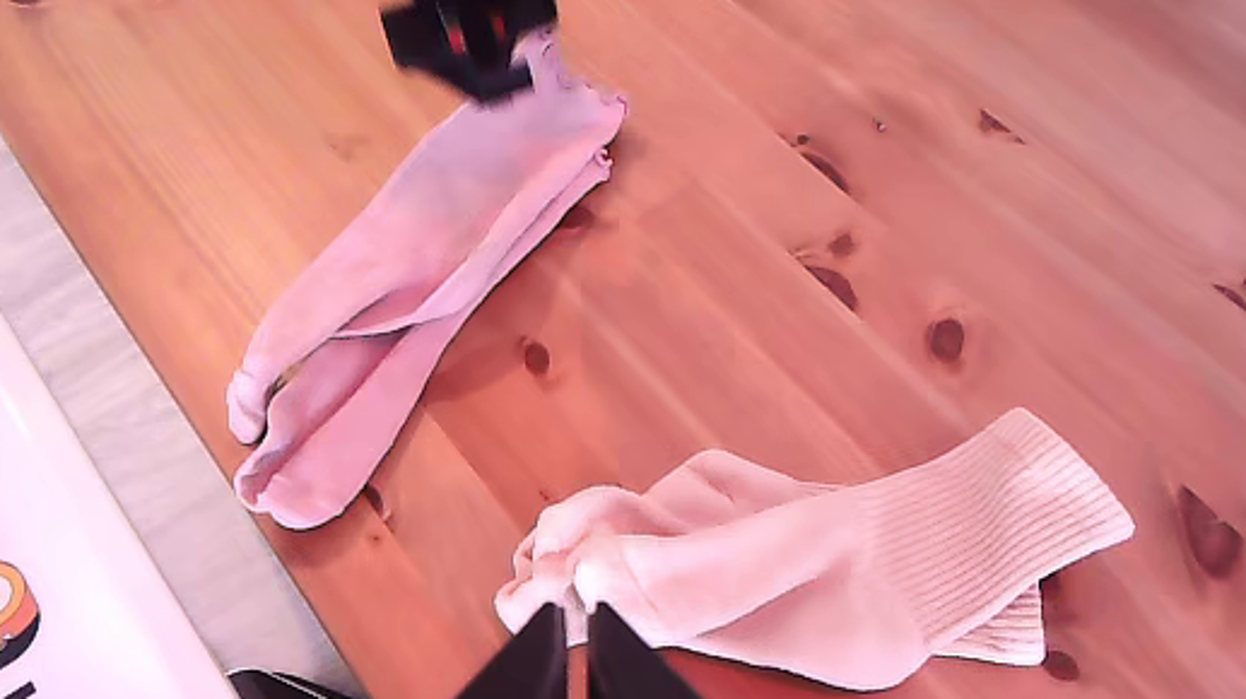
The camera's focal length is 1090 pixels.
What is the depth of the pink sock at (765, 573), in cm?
40.4
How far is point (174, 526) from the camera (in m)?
1.299
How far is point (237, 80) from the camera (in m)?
0.583
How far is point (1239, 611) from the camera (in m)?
0.425
